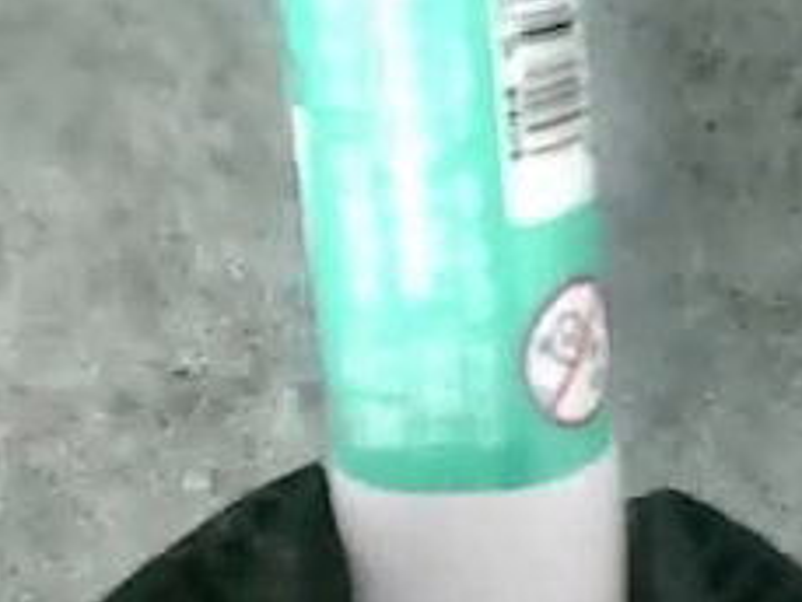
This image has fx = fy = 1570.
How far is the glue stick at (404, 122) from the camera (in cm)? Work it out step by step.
True span ≈ 2.1 cm
Opposite edges: (294, 130), (587, 109)
Span in the image = sqrt((587 - 294)^2 + (130 - 109)^2) = 294 px
Distance from the camera = focal length * true span / span in the image = 1570 * 2.1 / 294 = 11.2 cm
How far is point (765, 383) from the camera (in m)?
0.16
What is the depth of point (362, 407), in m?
0.12
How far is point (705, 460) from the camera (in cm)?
16.1
